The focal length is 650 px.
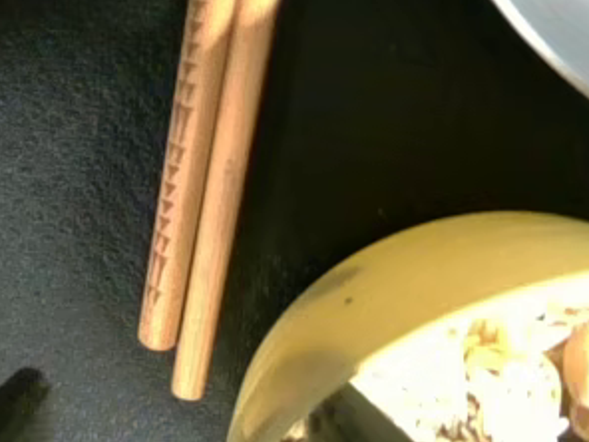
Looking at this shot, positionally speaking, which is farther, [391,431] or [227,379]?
[227,379]

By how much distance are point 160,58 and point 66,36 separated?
0.71 inches

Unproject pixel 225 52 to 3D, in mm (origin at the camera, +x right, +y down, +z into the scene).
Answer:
(-13, -31, 117)

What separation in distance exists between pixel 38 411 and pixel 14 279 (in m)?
0.051

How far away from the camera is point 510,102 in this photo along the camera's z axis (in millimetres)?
133

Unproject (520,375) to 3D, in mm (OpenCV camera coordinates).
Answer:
(42, 29, 136)

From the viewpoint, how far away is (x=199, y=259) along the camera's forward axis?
5.19 inches

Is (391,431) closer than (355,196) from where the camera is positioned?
Yes

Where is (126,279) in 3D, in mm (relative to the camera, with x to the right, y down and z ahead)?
(-36, 13, 136)

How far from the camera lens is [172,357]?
14.5 centimetres

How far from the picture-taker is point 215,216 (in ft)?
0.418

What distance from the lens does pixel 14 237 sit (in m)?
0.127

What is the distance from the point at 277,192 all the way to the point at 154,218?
26 millimetres

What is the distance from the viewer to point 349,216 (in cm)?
13.7

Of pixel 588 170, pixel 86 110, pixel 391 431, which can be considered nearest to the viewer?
pixel 391 431

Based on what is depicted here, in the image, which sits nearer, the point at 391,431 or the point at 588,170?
the point at 391,431

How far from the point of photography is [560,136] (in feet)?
0.452

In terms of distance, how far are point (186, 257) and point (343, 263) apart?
0.031 metres

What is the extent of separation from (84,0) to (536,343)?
0.107 meters

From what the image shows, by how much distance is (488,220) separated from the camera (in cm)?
12.7

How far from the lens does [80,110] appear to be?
0.391 feet

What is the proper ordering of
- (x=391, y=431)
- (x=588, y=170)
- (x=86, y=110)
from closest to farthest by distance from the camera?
(x=391, y=431), (x=86, y=110), (x=588, y=170)

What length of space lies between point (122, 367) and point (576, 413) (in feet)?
0.304
